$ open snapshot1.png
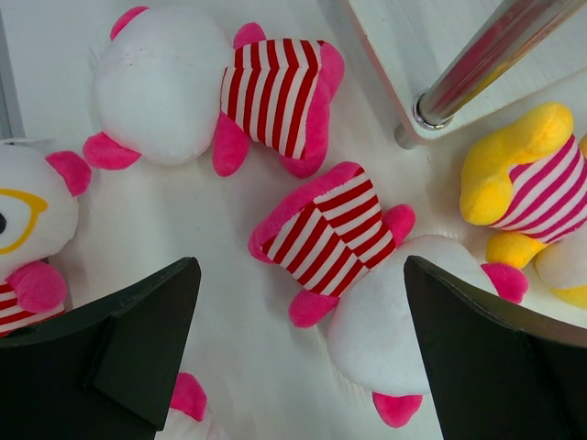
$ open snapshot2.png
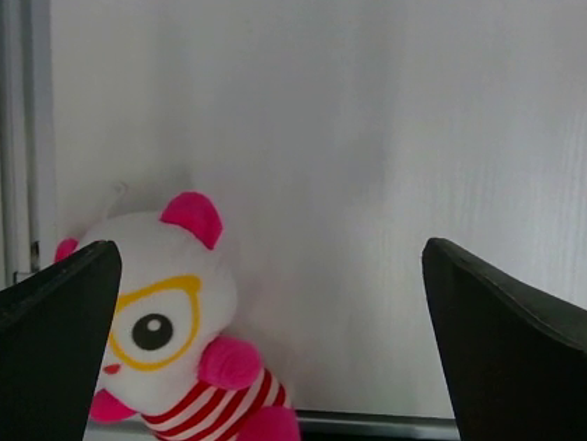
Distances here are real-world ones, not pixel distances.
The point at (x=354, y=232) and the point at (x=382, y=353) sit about three inches from each other.
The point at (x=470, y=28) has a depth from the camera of thirteen inches.
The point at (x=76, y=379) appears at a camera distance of five inches.
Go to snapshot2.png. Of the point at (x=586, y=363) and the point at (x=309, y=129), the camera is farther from the point at (x=309, y=129).
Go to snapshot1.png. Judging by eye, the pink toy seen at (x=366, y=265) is ten inches from the camera.
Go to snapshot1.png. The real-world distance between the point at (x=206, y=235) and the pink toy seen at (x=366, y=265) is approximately six inches.
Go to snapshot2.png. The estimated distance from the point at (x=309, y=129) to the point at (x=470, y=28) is five inches.
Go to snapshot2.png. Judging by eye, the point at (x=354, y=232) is fourteen inches from the camera.
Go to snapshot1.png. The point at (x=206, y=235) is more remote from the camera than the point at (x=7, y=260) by three inches.
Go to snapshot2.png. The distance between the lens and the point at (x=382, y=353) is fifteen inches.
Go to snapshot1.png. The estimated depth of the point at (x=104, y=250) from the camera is twelve inches.
